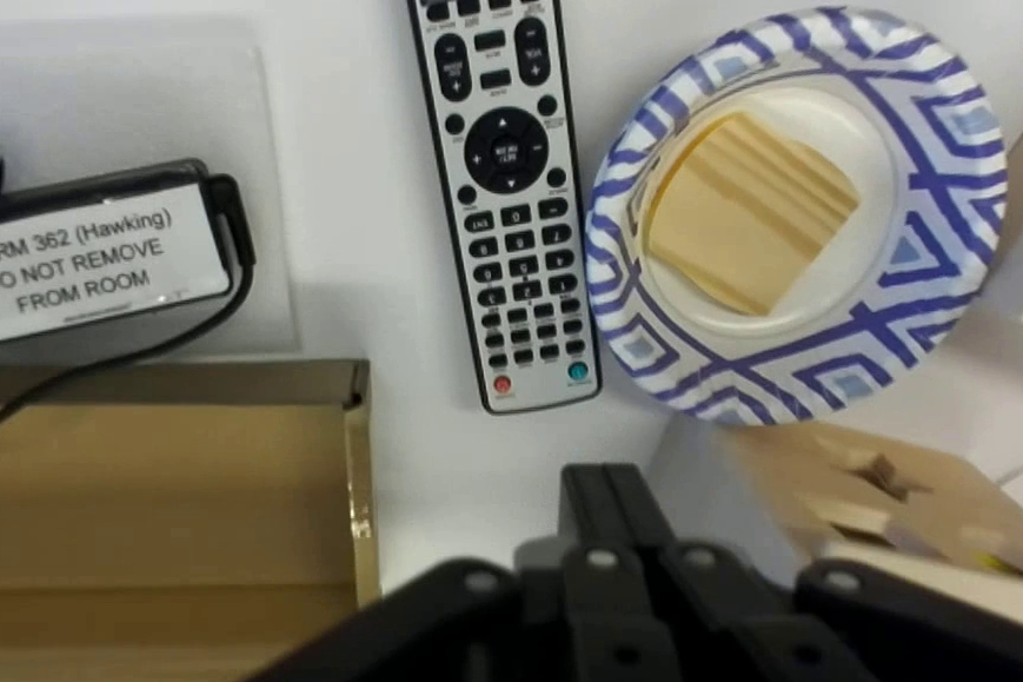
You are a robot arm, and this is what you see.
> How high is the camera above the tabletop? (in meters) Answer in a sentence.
The camera is at 0.343 m.
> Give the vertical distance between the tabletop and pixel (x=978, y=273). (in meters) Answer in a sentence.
Its height is 0.036 m.
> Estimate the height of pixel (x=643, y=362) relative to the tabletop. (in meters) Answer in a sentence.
It's 0.027 m up.
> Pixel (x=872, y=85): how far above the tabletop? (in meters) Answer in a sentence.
It's 0.016 m up.
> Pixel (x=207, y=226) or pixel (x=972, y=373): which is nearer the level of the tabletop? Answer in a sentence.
Pixel (x=972, y=373) is lower.
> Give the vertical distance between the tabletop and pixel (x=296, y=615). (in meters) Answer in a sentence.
Its height is 0.022 m.
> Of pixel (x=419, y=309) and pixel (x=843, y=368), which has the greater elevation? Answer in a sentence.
It's pixel (x=843, y=368).
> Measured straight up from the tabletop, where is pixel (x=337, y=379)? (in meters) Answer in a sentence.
It's 0.020 m up.
